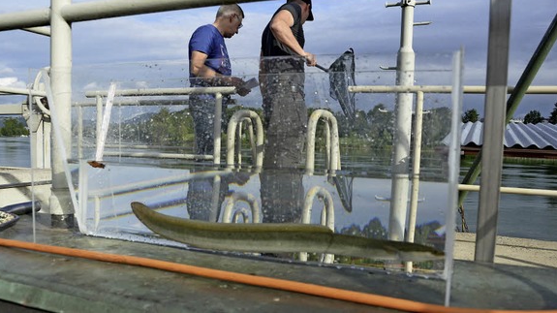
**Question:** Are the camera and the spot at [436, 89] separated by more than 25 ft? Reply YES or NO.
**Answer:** NO

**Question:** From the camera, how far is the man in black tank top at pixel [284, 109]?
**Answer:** 15.3 ft

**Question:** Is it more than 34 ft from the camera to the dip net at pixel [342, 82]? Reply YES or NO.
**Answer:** NO

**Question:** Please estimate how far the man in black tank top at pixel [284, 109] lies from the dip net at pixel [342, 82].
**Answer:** 1.7 ft

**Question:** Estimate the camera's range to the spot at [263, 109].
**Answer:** 15.5 ft

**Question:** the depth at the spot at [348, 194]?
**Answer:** 14.4 ft

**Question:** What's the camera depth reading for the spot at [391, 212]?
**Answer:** 14.0 ft

